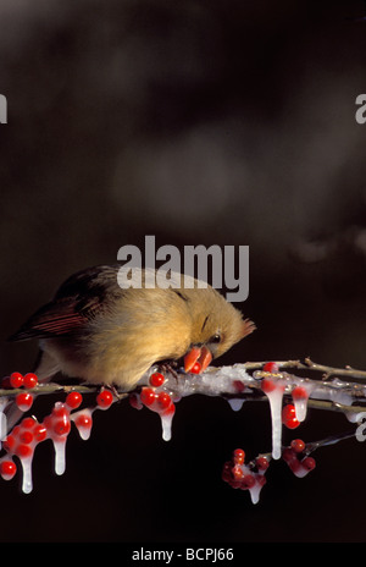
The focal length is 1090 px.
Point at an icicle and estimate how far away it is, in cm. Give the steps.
Pixel: (276, 412)
Edges: (271, 379), (277, 458)
Span in the image = sqrt((277 - 271)**2 + (458 - 379)**2) = 79 px
Actual span ~ 4.2 cm
Distance from the camera = focal length * actual span / span in the image = 1090 * 4.2 / 79 = 57.9 cm
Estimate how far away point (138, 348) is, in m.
0.681
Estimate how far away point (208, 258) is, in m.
0.817
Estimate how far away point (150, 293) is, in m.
0.702
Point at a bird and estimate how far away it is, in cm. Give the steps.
Pixel: (128, 328)
Edges: (9, 337), (250, 320)
Span in the image = sqrt((250 - 9)**2 + (337 - 320)**2) = 242 px
Actual span ~ 15.5 cm
Distance from the camera = focal length * actual span / span in the image = 1090 * 15.5 / 242 = 69.8 cm
